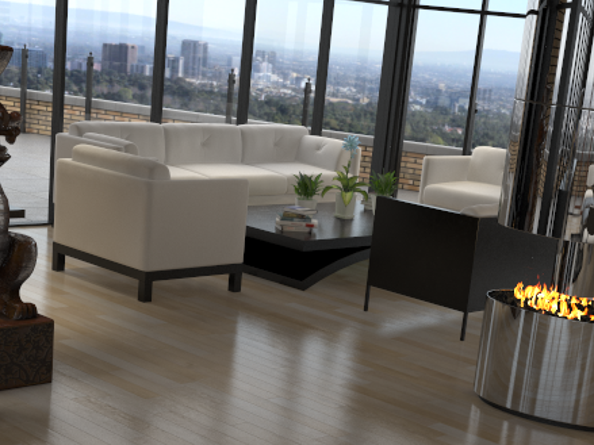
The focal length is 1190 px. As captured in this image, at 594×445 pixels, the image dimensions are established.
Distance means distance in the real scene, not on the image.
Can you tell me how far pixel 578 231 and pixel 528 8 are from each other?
1.07 m

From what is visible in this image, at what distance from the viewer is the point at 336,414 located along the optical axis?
5.50m

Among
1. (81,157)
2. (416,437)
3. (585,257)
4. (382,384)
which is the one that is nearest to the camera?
(416,437)

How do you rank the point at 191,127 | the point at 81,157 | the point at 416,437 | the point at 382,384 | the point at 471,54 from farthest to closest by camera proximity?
the point at 471,54 → the point at 191,127 → the point at 81,157 → the point at 382,384 → the point at 416,437

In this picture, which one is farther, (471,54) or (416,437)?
(471,54)

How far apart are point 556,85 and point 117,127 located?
4.90m

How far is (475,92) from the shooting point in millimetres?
12132

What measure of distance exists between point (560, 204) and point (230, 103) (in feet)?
18.9

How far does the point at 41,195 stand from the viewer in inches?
380

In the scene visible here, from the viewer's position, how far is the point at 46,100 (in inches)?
376

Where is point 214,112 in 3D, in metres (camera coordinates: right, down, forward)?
(-0.73, -0.95, 10.80)

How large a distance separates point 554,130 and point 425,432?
4.90ft

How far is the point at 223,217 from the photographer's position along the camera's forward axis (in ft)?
25.3

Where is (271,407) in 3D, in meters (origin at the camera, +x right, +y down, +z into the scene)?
(-0.12, 0.86, 5.51)

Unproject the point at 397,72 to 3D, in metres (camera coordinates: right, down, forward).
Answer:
(1.01, -1.49, 12.29)

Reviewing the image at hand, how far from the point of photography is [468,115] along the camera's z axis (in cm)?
1212

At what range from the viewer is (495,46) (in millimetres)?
12005

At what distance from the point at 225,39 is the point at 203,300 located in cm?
380

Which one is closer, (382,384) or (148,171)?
(382,384)

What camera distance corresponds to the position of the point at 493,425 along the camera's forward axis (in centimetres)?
556

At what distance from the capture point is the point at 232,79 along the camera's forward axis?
428 inches

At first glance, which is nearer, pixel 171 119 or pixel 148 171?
pixel 148 171

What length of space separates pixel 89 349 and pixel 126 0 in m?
4.47
